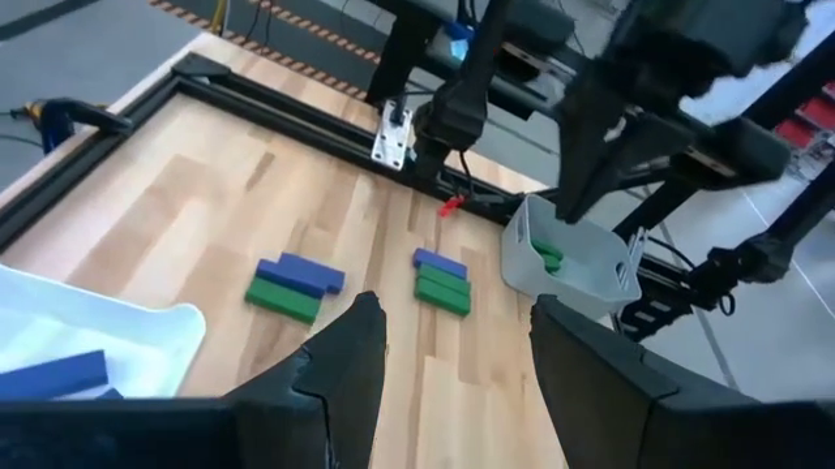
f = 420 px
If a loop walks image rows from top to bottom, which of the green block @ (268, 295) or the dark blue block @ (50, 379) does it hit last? the dark blue block
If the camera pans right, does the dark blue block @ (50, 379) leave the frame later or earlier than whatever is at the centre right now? earlier
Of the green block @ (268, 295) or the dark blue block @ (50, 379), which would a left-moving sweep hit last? the dark blue block
